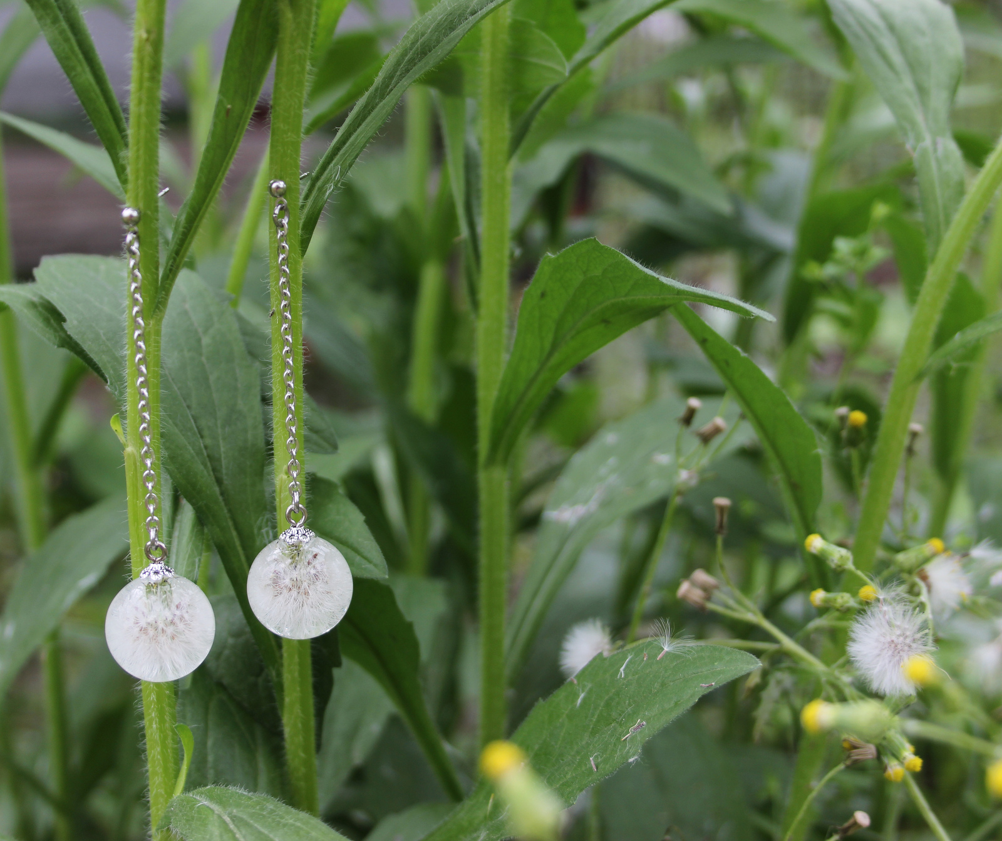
Q: Planning a pinch grasp on the clear resin ball located at column 300, row 585: how wide is it, in millimetres? Digits only.
A: 17
Q: Please estimate how far the clear resin ball located at column 300, row 585 lies from the silver chain located at column 143, row 406. In millimetres, please. Digits only.
A: 40
Q: the silver chain located at column 143, row 406 how wide
In millimetres, please. Digits only.
A: 2
Q: Along the viewing direction, how far away is the clear resin ball located at column 300, row 585, in millimetres? Digits only.
A: 215
Q: Let me know the length of the silver chain located at column 143, row 406. In millimetres, please. Digits only.
A: 63
Q: How long is the resin sphere earring located at column 156, row 596, as best you can tell, in millimetres? Digits only.
A: 79
